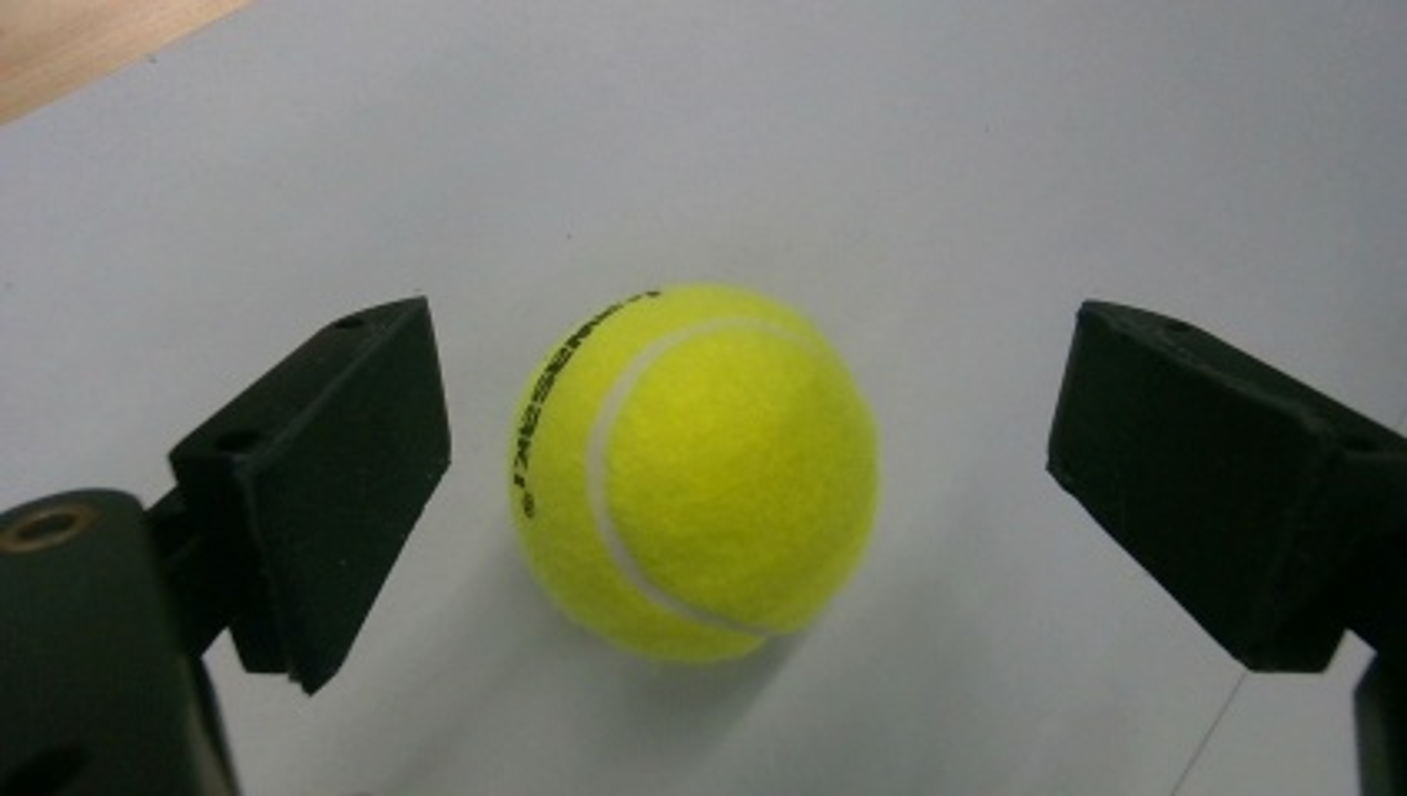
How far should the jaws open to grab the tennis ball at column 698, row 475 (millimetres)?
60 millimetres
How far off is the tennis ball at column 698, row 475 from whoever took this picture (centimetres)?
10.2 centimetres, roughly.
